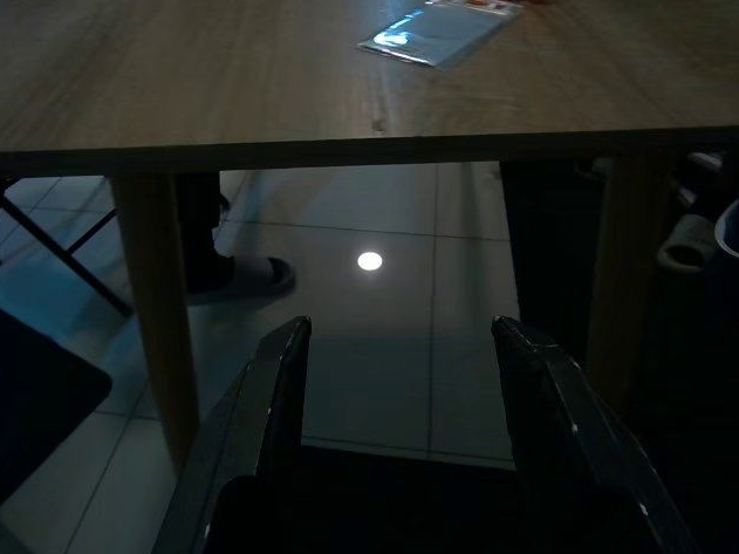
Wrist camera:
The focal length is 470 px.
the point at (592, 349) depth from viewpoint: 20 in
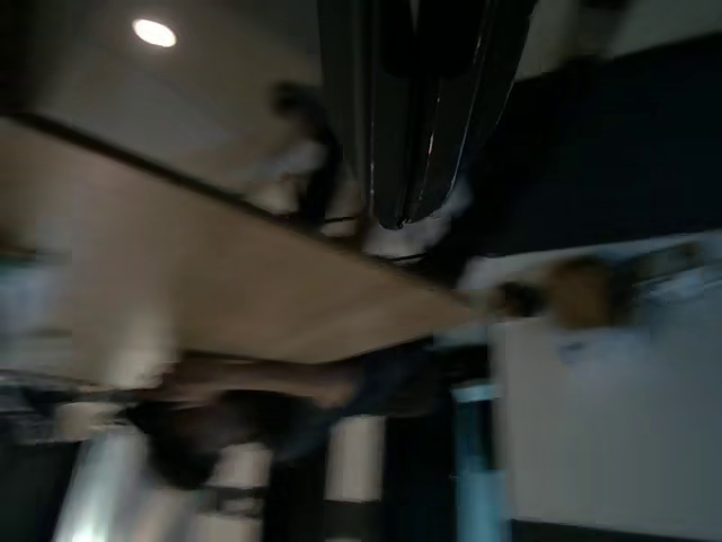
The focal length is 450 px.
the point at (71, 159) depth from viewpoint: 12 in
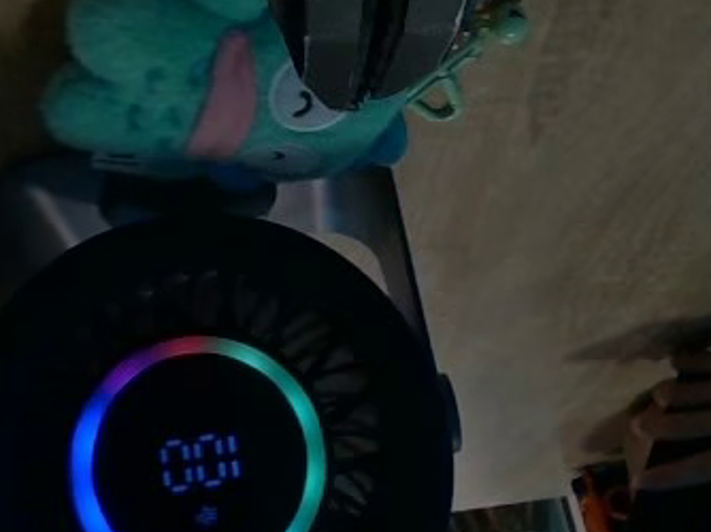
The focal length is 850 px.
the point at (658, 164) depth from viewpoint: 15 in
